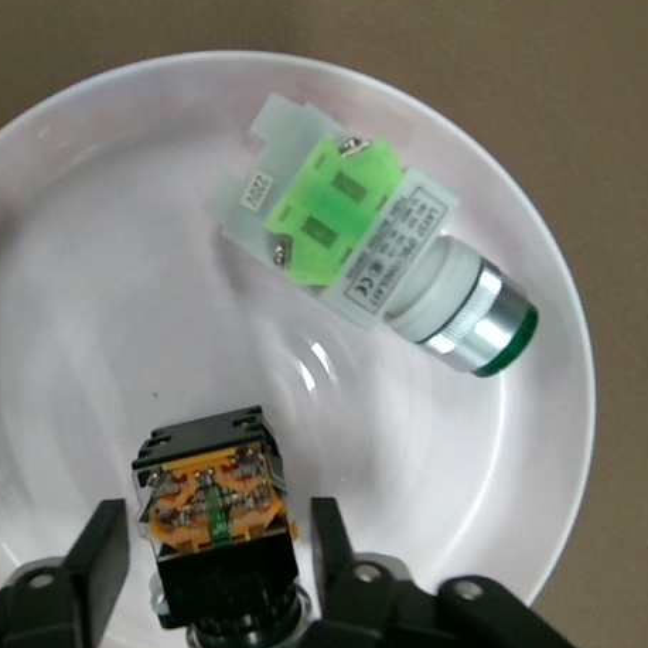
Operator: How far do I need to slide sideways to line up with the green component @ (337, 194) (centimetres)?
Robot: Right by 2.9 centimetres.
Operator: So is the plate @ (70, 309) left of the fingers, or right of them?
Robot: Left.
